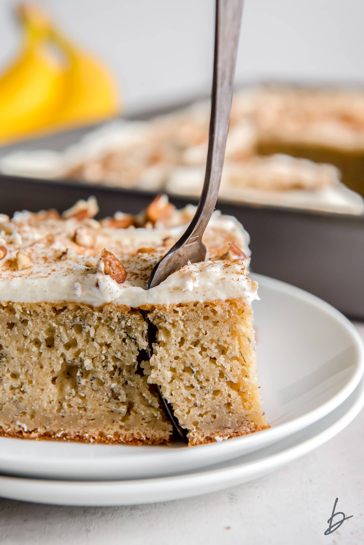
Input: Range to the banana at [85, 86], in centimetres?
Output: ~88.9 centimeters
